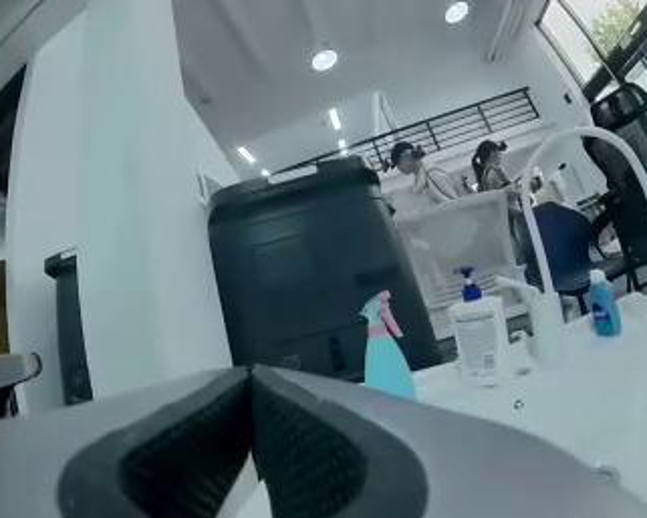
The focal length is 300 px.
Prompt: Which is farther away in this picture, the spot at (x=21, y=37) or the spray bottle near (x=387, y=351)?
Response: The spot at (x=21, y=37)

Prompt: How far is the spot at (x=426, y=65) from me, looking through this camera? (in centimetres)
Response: 550.1 centimetres

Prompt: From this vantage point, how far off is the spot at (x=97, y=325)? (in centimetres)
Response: 48.9 centimetres

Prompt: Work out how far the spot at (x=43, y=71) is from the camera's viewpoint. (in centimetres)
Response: 100.2 centimetres

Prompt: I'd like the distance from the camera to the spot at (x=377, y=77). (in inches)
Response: 220.5 inches

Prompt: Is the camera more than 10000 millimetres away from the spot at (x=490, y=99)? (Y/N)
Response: N

